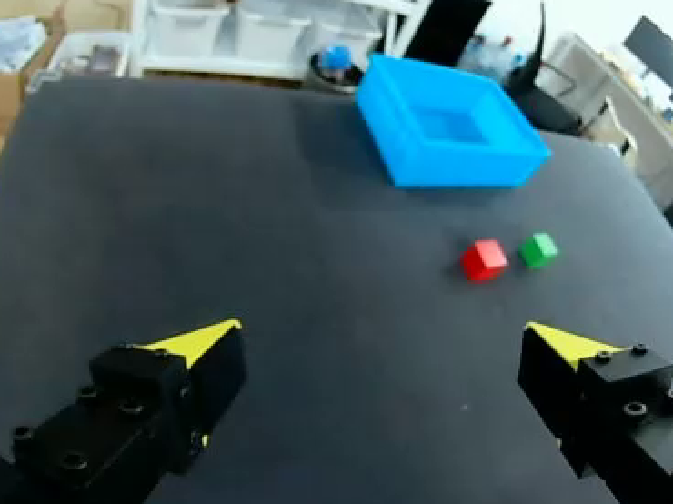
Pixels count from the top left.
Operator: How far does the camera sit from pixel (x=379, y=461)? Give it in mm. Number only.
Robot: 252
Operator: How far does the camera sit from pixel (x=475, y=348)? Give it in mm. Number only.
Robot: 331
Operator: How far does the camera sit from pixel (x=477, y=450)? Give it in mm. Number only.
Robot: 275
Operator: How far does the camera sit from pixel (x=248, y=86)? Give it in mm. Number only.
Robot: 429
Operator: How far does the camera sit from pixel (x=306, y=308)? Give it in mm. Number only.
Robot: 306
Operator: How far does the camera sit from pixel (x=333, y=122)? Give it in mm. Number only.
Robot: 443
